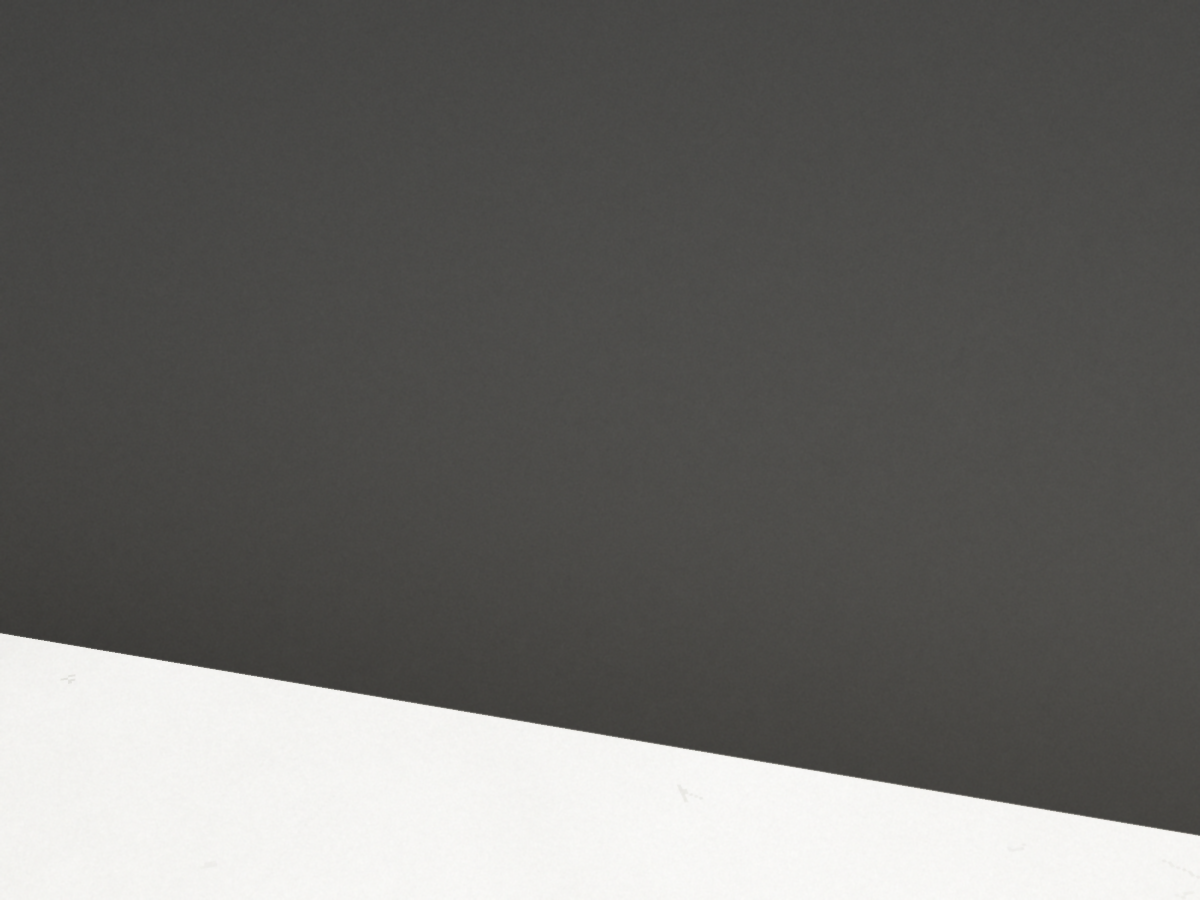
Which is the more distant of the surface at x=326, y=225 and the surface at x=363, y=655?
the surface at x=363, y=655
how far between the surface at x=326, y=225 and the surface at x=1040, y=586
3.4 in
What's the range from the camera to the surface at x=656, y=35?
6.7 in
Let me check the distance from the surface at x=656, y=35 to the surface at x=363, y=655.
3.6 in
